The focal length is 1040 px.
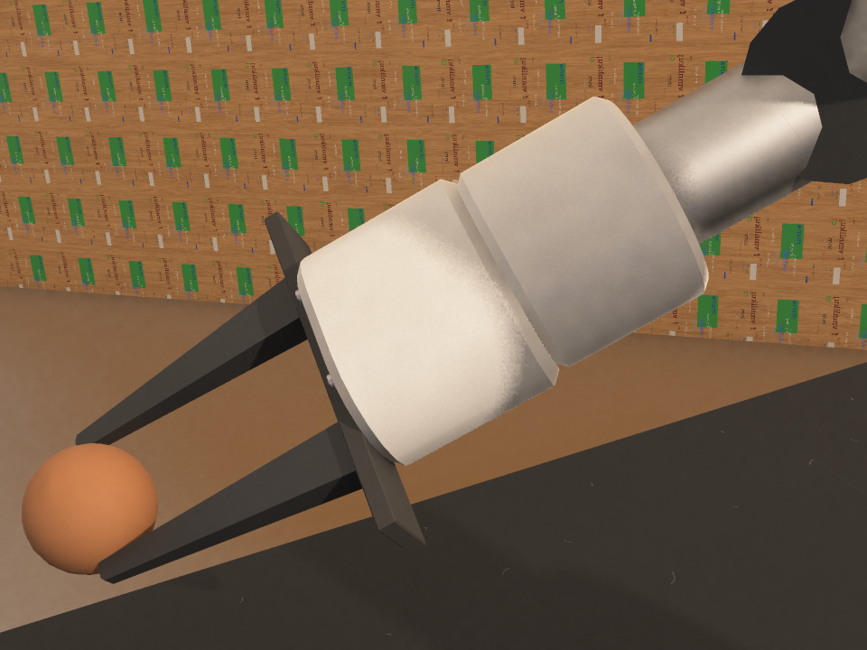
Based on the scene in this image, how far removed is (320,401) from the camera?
2.549 metres

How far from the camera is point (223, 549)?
6.356 ft

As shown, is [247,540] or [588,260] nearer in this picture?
[588,260]

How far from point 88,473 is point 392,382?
10.7 cm

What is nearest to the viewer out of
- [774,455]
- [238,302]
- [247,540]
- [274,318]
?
[274,318]

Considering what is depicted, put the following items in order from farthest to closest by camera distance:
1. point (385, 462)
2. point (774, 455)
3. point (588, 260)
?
point (774, 455) > point (385, 462) > point (588, 260)

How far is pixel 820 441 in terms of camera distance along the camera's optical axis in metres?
0.541

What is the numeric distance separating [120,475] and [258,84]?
2806mm

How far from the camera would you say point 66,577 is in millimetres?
1878

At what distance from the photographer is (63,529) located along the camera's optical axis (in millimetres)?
323

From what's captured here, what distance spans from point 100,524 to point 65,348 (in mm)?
2840

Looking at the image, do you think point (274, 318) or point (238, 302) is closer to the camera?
point (274, 318)

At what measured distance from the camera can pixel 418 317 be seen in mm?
299

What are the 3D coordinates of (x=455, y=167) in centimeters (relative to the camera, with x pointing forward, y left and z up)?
(288.3, -6.1, 43.6)

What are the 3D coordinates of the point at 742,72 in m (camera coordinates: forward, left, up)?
(0.304, -0.090, 0.074)

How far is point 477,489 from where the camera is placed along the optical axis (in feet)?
1.688

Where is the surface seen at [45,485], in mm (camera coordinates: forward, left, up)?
(328, 122, -50)

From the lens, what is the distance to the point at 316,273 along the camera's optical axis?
320mm

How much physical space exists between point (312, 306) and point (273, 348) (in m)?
0.041

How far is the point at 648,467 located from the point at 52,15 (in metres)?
3.108

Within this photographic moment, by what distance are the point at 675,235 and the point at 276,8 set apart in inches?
110.31

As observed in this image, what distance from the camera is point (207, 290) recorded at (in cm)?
332.4
